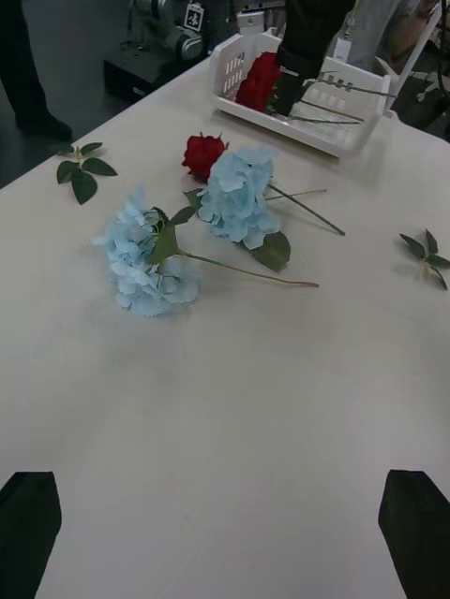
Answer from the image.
(1) 1000mm — is the spot at pixel (207, 312) closer than that to the camera?
Solution: Yes.
(2) How far is the spot at pixel (309, 195) to the spot at pixel (207, 312)?
Solution: 357mm.
(3) If you stretched a string from the spot at pixel (84, 275) straight to the spot at pixel (363, 245), how long would it be?
Solution: 458mm.
(4) what depth is the spot at pixel (84, 275) at
Solution: 481mm.
(5) depth check: the spot at pixel (65, 488) vs the spot at pixel (290, 206), which is farther
Solution: The spot at pixel (290, 206).
(6) Would the spot at pixel (129, 70) be more than 5000mm from the camera in this shot?
Solution: No.
(7) What's the depth of the spot at pixel (363, 245) in this frame?
Solution: 639mm.
